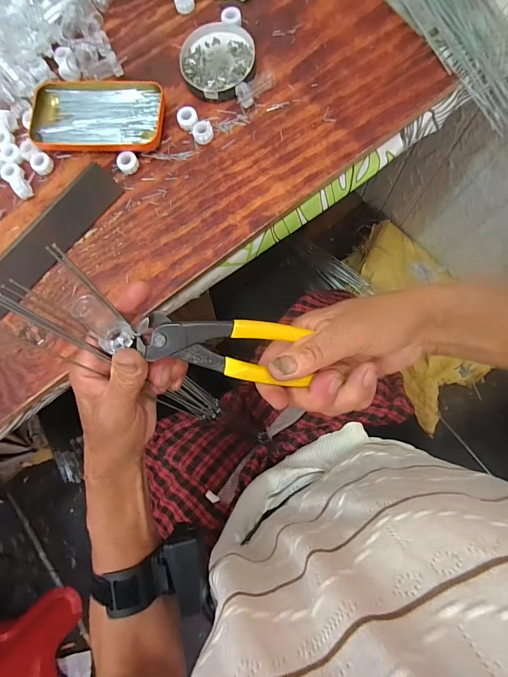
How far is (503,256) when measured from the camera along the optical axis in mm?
797

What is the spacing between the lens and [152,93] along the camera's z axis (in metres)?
0.405

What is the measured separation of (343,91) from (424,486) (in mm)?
397

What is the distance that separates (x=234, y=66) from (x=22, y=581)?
4.740ft

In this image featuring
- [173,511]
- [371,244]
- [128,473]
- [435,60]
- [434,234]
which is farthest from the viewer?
[371,244]

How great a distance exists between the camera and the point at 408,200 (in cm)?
95.2

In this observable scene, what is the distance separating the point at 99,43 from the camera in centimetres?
41.5

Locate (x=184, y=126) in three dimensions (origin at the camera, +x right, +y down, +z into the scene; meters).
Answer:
(-0.076, -0.231, 0.400)

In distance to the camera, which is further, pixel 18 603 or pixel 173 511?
pixel 18 603

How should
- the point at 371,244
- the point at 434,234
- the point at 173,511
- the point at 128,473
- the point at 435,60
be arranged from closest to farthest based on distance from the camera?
the point at 128,473 < the point at 435,60 < the point at 173,511 < the point at 434,234 < the point at 371,244

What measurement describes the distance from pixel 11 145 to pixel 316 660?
1.755 feet

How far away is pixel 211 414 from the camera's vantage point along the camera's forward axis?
0.402m

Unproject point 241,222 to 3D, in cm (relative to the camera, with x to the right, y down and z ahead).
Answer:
(-1.3, -12.3, 38.7)

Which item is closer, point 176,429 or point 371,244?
point 176,429

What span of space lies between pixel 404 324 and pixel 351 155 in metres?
0.230

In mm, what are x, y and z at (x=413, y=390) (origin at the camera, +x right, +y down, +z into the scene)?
(403, 132, 925)

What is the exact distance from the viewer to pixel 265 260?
3.302 feet

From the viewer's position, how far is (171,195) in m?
0.397

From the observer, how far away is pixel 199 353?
0.839 ft

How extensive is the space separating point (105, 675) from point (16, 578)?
1.134 meters

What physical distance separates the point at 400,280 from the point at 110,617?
3.107ft

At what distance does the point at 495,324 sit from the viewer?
262 mm

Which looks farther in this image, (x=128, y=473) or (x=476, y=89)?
(x=476, y=89)
